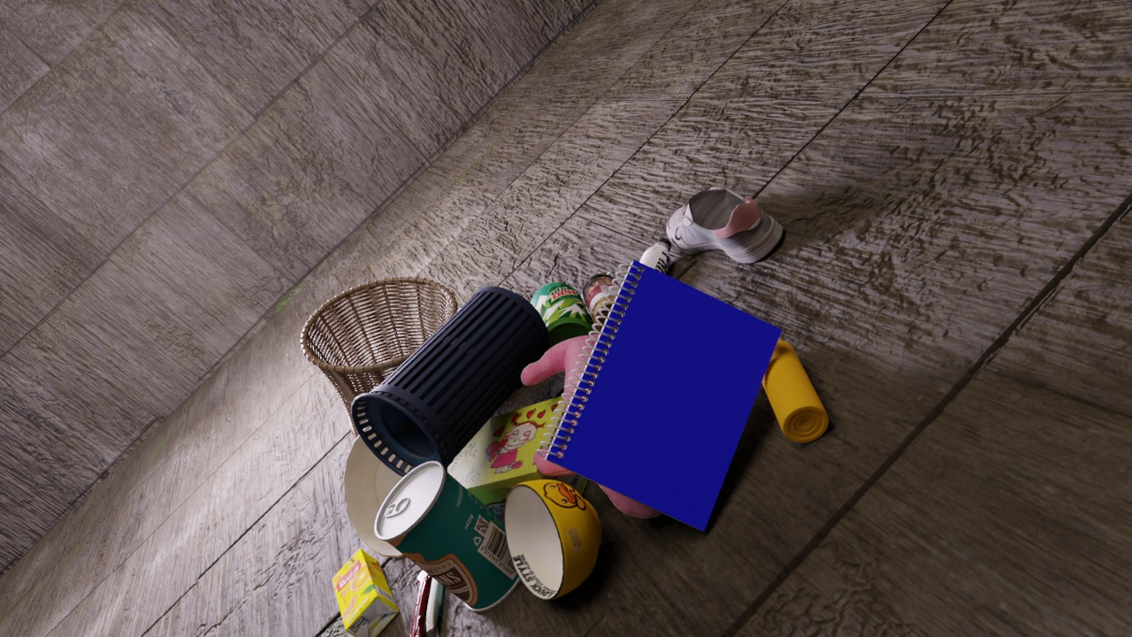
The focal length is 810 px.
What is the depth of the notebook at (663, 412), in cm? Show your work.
Edge pixels: (711, 296), (626, 496)
Actual size ≈ 20.7 cm
Size in pixels = √((711 − 626)² + (496 − 296)²) = 217 px
Depth = focal length × actual size ÷ size in pixels = 810 × 20.7 ÷ 217 = 77.3 cm
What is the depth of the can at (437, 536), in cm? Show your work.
Edge pixels: (392, 487), (517, 584)
Actual size ≈ 17.5 cm
Size in pixels = √((517 − 392)² + (584 − 487)²) = 158 px
Depth = focal length × actual size ÷ size in pixels = 810 × 17.5 ÷ 158 = 89.7 cm
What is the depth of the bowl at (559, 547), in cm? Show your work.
Edge pixels: (550, 479), (550, 600)
Actual size ≈ 12.3 cm
Size in pixels = 600 − 479 = 121 px
Depth = focal length × actual size ÷ size in pixels = 810 × 12.3 ÷ 121 = 82.3 cm
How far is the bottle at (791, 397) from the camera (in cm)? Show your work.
Edge pixels: (775, 347), (820, 436)
Actual size ≈ 9.9 cm
Size in pixels = √((820 − 775)² + (436 − 347)²) = 100 px
Depth = focal length × actual size ÷ size in pixels = 810 × 9.9 ÷ 100 = 80.2 cm
